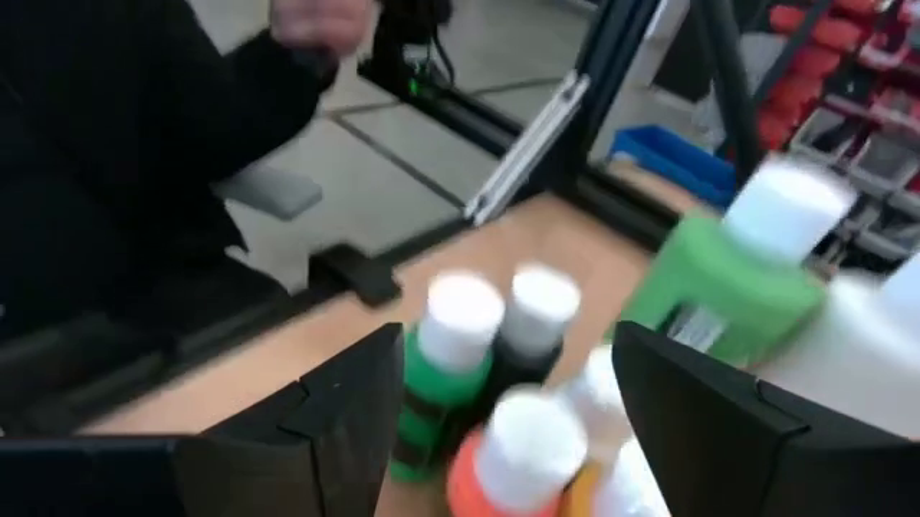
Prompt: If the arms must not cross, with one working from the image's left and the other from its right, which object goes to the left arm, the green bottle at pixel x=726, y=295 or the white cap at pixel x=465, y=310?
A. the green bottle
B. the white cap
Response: B. the white cap

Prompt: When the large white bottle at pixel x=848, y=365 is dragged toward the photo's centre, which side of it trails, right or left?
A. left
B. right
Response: B. right

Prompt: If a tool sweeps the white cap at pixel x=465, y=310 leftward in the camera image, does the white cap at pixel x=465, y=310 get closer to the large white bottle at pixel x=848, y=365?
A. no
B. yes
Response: A. no

